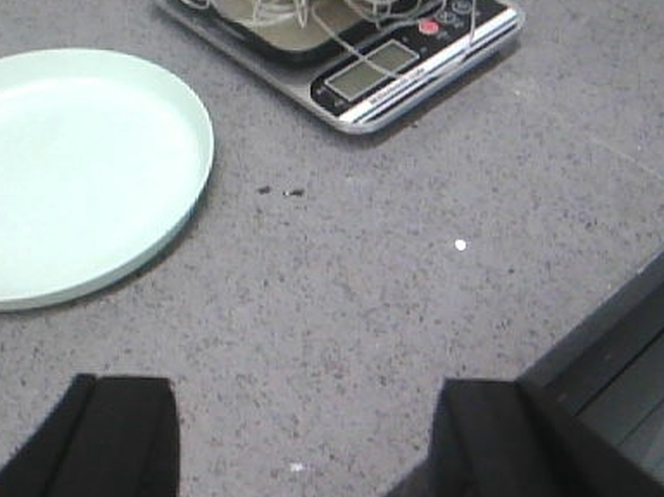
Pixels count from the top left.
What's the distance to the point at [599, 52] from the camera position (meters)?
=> approximately 0.505 meters
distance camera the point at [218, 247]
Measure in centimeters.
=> approximately 41.1 centimeters
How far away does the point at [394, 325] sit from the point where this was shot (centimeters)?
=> approximately 38.0 centimeters
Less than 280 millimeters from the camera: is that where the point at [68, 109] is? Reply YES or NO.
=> NO
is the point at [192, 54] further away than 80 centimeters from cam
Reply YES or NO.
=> NO
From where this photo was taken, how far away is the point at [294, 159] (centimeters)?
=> approximately 45.1 centimeters
